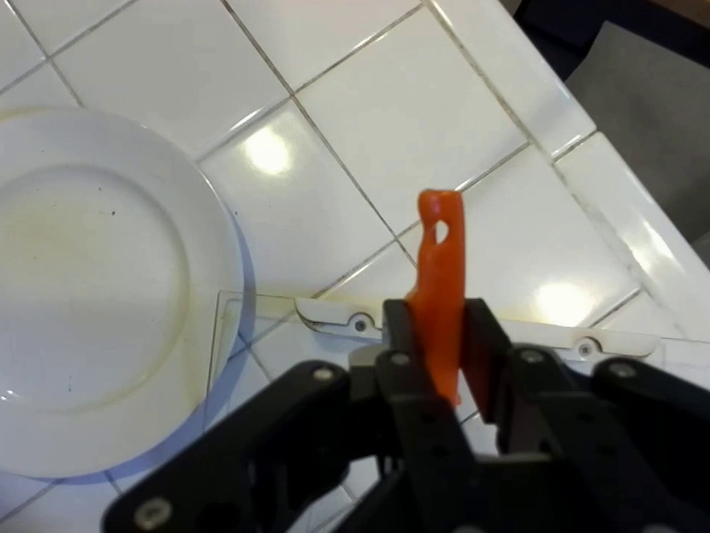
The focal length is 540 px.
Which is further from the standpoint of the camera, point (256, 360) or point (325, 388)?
point (256, 360)

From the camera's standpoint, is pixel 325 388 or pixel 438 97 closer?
pixel 325 388

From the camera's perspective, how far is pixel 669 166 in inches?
50.91

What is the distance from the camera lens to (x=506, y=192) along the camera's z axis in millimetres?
337

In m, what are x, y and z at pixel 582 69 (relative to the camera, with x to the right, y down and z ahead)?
(0.541, -0.470, 1.313)

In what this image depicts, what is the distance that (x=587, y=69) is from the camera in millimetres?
1312

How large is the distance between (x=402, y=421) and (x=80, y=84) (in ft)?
1.107

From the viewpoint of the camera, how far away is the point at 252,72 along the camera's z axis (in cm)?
34.3

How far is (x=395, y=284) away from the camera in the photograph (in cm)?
33.1

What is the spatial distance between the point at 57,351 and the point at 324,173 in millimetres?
191

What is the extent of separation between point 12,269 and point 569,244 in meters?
0.336

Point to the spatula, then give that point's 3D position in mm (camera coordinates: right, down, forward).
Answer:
[441, 260], at (26, -2, 160)

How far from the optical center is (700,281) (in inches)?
13.09

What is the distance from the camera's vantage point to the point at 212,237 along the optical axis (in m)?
0.314

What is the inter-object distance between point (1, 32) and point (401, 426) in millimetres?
387

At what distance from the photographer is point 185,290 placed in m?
0.318

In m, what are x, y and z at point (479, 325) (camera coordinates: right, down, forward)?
(0.034, 0.016, 0.151)

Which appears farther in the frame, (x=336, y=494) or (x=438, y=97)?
(x=438, y=97)
